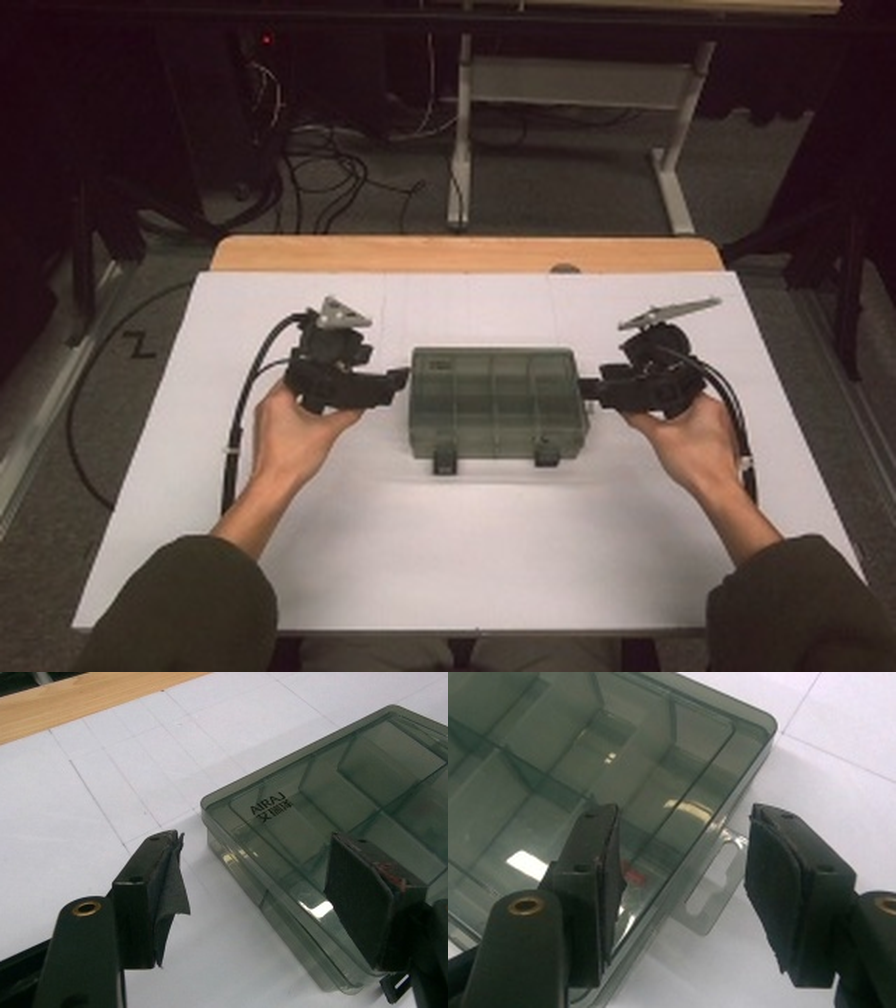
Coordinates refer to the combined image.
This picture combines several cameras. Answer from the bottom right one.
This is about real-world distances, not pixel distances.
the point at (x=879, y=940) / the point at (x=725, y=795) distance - 0.102 m.
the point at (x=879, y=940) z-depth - 0.066 m.
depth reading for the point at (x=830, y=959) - 0.081 m.
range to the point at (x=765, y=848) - 0.098 m.
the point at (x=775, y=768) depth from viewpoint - 0.214 m.
